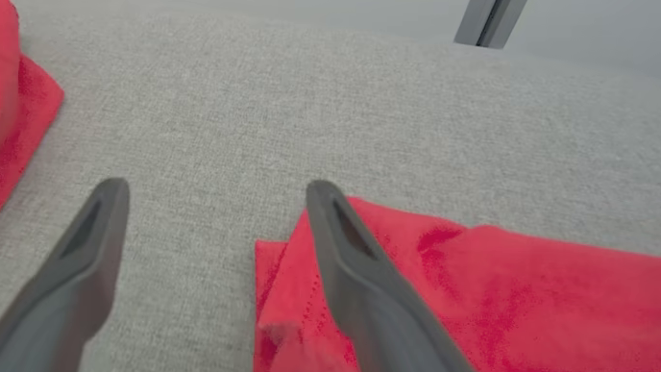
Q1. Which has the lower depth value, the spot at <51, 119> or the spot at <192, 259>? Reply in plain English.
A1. The spot at <192, 259>.

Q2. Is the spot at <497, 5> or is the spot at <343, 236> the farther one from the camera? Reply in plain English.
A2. It's the spot at <497, 5>.

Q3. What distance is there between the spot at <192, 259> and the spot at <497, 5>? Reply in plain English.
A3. Roughly 59.5 cm in a straight line.

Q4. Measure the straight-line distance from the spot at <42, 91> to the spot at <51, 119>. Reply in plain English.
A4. They're about 1.5 cm apart.

